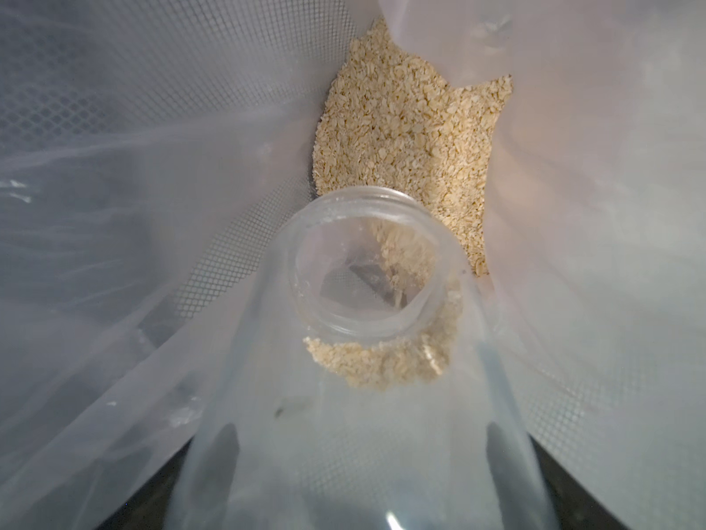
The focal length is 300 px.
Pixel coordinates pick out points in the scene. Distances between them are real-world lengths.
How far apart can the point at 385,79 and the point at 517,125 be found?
110mm

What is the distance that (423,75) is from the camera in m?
0.23

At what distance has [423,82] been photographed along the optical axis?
23.5 centimetres

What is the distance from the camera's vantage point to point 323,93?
266 millimetres

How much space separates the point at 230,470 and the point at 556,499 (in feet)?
0.24

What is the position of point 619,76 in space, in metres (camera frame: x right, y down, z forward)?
(0.180, -0.120, 0.197)

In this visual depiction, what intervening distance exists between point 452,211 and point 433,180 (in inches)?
1.26

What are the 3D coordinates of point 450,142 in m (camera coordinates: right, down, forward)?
(0.080, -0.094, 0.242)

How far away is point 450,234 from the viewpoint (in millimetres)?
251

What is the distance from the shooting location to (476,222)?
0.892ft

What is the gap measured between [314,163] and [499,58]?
17.1 centimetres

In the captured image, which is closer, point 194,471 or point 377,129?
point 194,471

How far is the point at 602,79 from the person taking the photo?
20.0 centimetres

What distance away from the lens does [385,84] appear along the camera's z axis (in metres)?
0.24

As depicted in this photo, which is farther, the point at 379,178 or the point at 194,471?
the point at 379,178

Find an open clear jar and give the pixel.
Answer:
(369, 274)

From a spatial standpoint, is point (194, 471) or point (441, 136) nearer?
point (194, 471)

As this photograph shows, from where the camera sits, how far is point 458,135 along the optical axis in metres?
0.24
